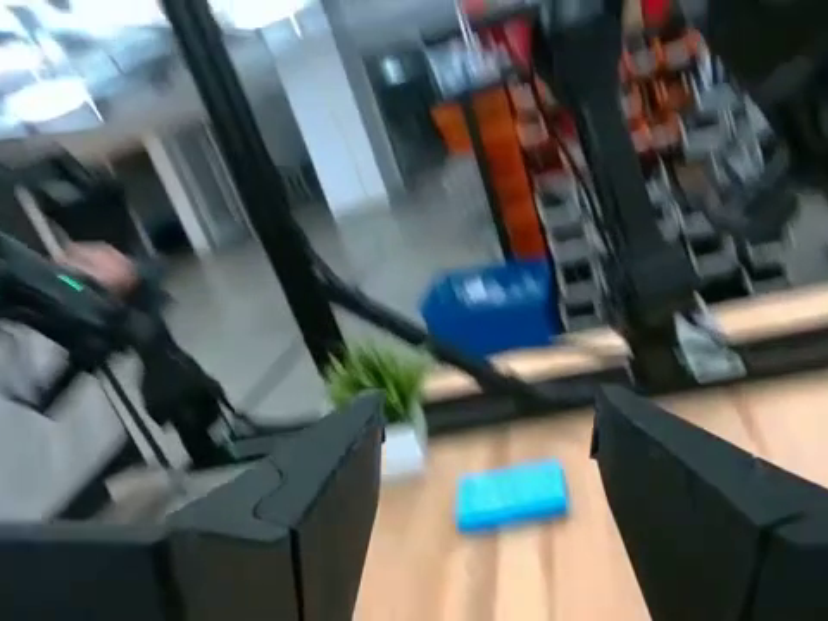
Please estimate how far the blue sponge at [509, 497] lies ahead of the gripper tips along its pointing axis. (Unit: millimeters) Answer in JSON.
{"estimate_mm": 331}
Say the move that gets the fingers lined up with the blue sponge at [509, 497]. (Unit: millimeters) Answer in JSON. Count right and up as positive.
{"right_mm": 63, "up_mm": -289}
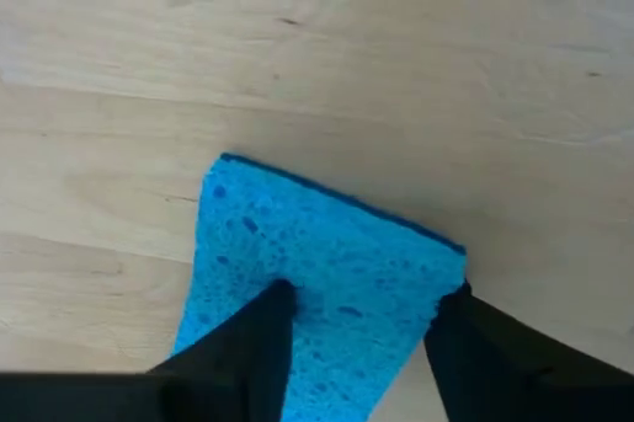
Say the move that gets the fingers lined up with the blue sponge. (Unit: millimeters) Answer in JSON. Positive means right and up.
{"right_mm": 2, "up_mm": 15}
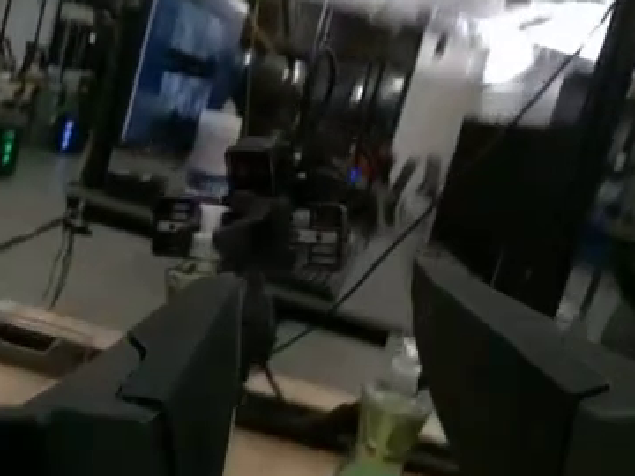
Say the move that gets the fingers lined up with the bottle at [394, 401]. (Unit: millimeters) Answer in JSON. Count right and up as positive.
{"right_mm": 101, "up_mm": -300}
